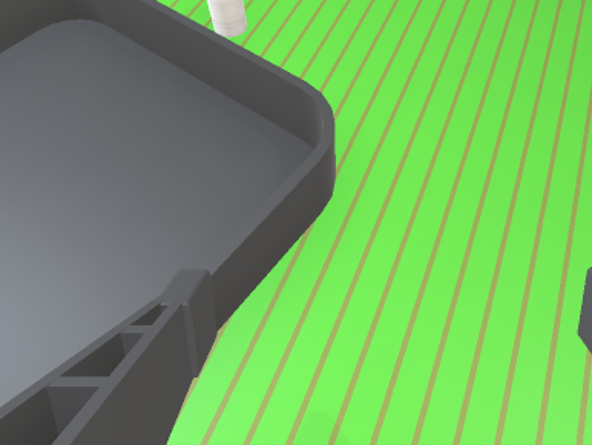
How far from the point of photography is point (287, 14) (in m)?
0.384

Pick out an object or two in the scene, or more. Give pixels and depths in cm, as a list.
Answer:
- tray [59, 186]: 31.0 cm

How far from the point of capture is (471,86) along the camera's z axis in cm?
33.5

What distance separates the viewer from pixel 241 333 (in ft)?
0.851

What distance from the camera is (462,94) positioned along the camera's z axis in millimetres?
331

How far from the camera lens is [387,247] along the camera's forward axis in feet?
0.909

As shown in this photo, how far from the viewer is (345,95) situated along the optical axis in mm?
337

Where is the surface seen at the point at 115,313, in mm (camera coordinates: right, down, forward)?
(-88, 45, 267)

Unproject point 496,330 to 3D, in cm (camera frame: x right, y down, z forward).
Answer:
(10.2, 5.5, 24.9)

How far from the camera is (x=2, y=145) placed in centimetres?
32.9

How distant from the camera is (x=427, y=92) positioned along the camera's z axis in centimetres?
33.4
